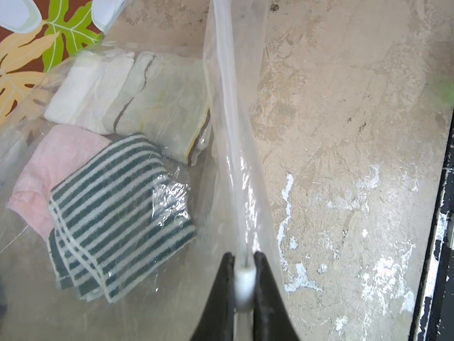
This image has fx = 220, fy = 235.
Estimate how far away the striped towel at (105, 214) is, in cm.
32.0
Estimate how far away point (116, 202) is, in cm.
32.9
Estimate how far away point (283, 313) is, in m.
0.064
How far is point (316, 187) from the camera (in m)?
0.327
